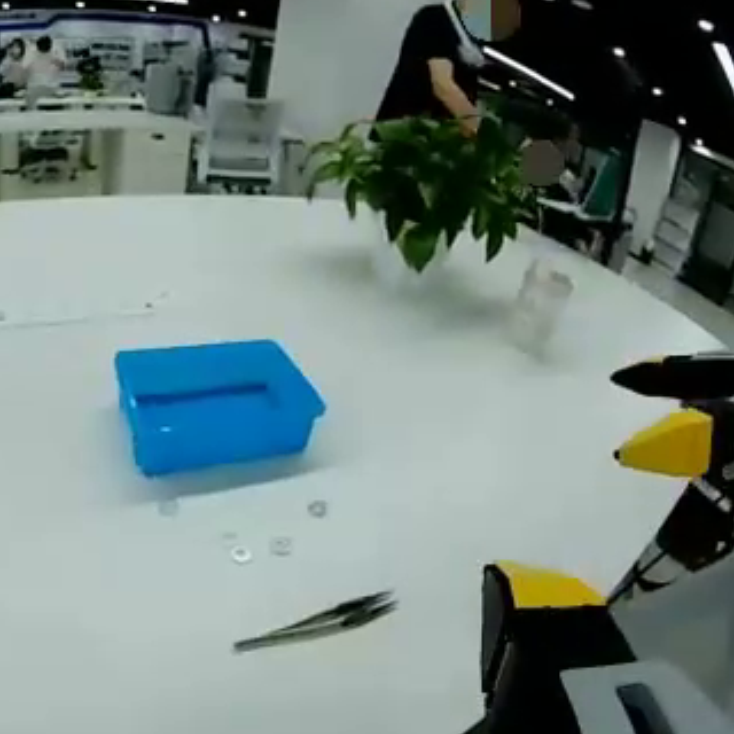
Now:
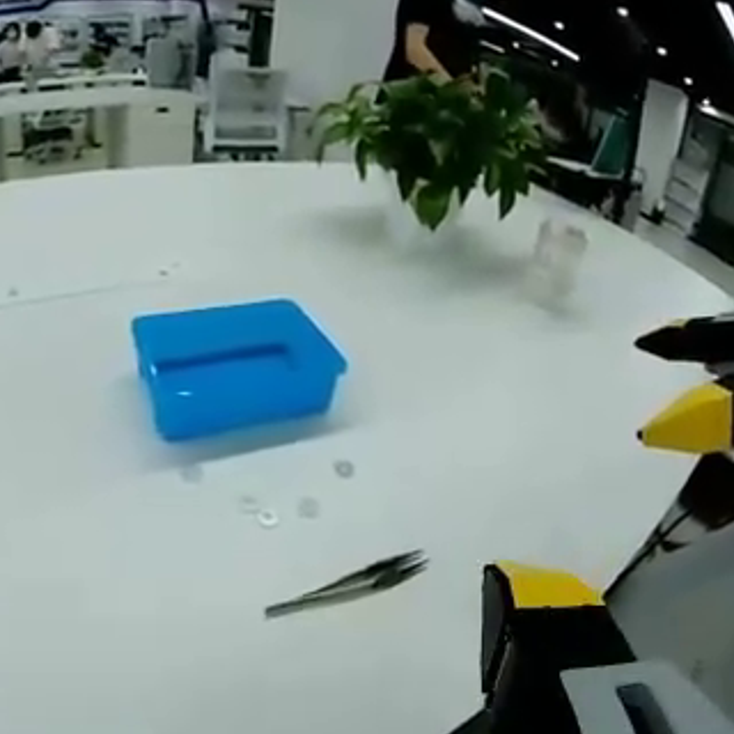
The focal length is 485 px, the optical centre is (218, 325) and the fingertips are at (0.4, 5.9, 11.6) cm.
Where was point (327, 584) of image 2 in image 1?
[296, 622]
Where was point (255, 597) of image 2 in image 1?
[229, 631]
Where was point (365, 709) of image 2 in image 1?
out of view
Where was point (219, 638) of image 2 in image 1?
[196, 669]
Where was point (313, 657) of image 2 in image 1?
[284, 690]
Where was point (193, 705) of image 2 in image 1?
[167, 732]
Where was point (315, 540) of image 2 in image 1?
[288, 577]
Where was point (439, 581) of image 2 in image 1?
[410, 618]
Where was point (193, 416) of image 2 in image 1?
[173, 452]
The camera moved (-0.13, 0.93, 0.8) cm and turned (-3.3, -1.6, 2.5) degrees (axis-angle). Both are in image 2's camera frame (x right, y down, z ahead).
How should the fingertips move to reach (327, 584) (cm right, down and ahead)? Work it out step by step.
In image 1: (296, 622)
Lens distortion: too large to triangulate
Estimated depth ≈ 28.7 cm
Right of the camera ≈ 7.3 cm
Down from the camera ≈ 17.4 cm
Offset = (right, down, depth) − fingertips = (7.3, 17.4, 28.7) − (0.4, 5.9, 11.6) = (6.9, 11.5, 17.1) cm
Between the fingers? no
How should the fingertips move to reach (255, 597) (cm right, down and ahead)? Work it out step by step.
In image 1: (229, 631)
Lens distortion: too large to triangulate
Estimated depth ≈ 27.9 cm
Right of the camera ≈ 2.4 cm
Down from the camera ≈ 17.6 cm
Offset = (right, down, depth) − fingertips = (2.4, 17.6, 27.9) − (0.4, 5.9, 11.6) = (2.0, 11.7, 16.3) cm
Between the fingers? no
